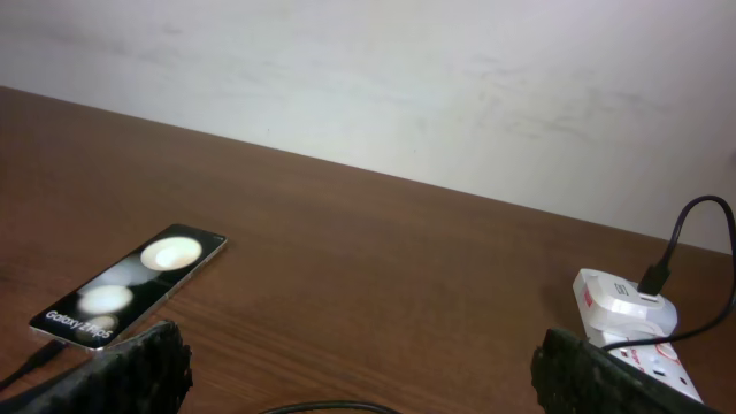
Is the phone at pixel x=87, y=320 still farther away than 0.2 metres along the line the tool tip is pointing? Return a boolean.
Answer: False
whats the distance to the white power strip from the gripper fingers
Use meters.
Answer: About 0.317 metres
What's the lateral misalignment of the phone relative to the jaws? Use meters.
Answer: Left by 0.221 metres
